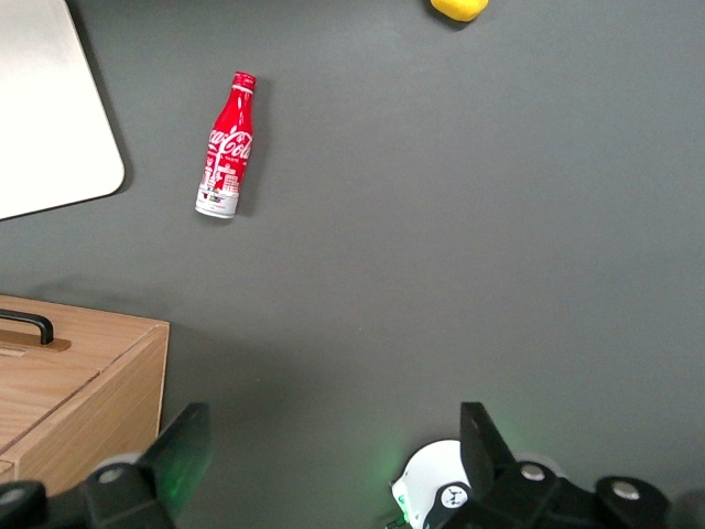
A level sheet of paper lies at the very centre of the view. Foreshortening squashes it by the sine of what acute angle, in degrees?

78

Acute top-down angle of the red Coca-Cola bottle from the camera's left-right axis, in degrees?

73

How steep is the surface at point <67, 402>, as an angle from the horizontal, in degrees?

90

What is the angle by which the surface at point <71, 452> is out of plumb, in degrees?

1

